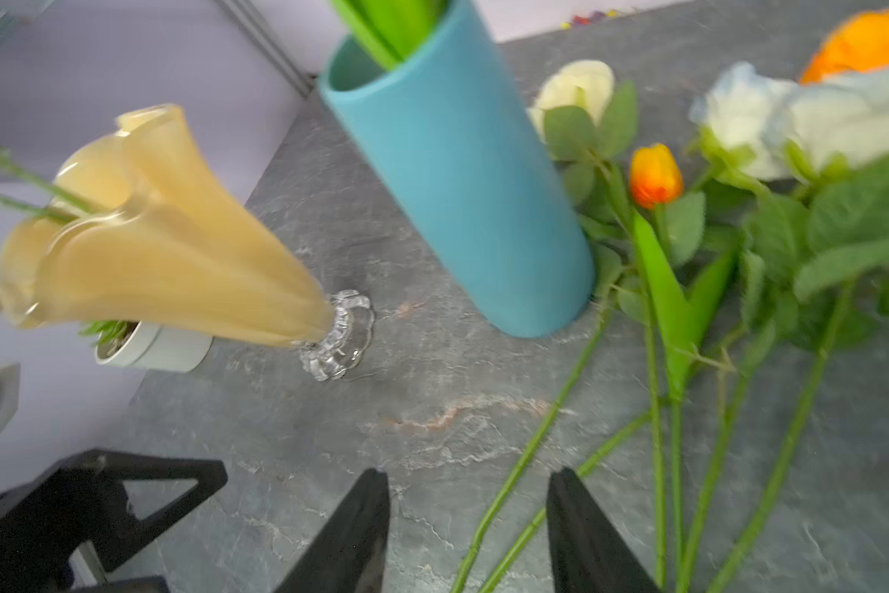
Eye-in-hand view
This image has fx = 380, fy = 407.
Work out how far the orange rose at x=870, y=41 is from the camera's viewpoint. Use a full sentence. The camera is separated from the orange rose at x=870, y=41 by 235mm.
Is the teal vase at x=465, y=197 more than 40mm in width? yes
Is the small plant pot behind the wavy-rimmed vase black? No, it's white.
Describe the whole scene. A blue-teal cylindrical vase and a cream-yellow vase with a wavy rim stand on a grey, marble-patterned surface, with a small white plant pot behind the yellow one. On the right, several white and orange flowers with long green stems lie on the surface. Black gripper parts are visible along the bottom and lower left.
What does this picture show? It shows two vases and some loose long-stemmed flowers on a grey marbled surface, seen from a gripper's camera.
